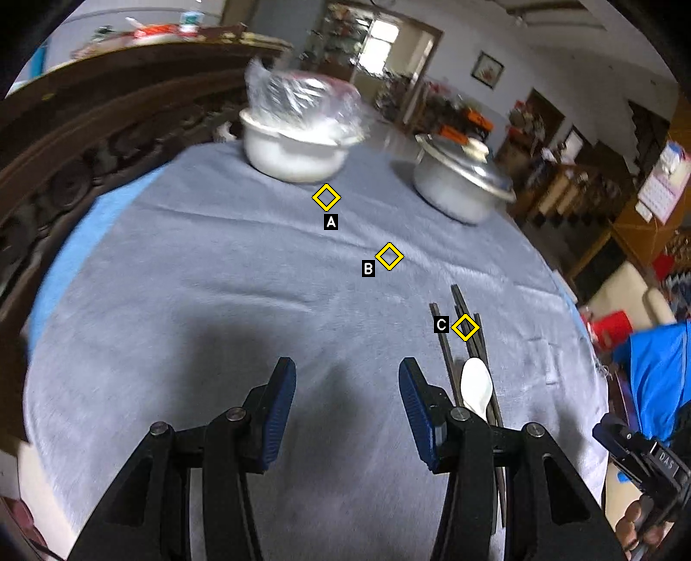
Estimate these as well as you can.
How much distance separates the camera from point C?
27.1 cm
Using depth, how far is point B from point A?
12.7 cm
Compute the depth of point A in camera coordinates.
35.0 cm
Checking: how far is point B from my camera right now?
30.8 cm
